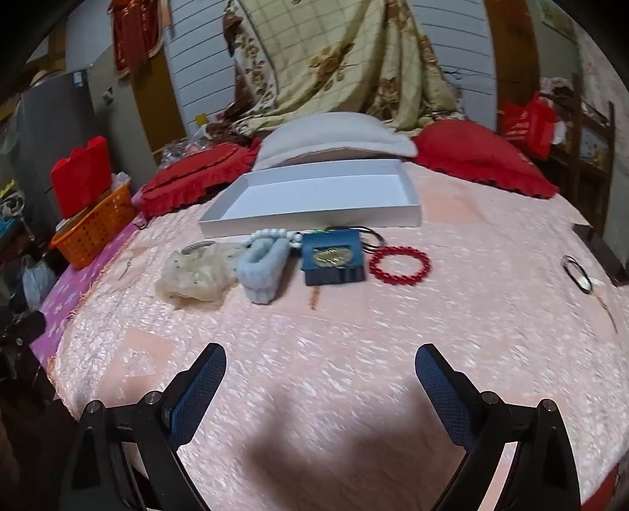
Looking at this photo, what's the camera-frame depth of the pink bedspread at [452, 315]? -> 19.3cm
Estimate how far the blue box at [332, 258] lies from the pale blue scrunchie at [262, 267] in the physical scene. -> 7.1cm
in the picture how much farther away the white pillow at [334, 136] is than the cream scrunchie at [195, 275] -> 21.7cm
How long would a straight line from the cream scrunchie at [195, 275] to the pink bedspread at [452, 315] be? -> 26.8cm
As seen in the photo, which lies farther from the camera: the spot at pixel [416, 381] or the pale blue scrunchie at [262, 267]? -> the pale blue scrunchie at [262, 267]
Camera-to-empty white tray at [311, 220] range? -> 31.6cm
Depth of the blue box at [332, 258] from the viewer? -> 24.1cm
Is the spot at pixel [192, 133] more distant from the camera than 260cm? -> no
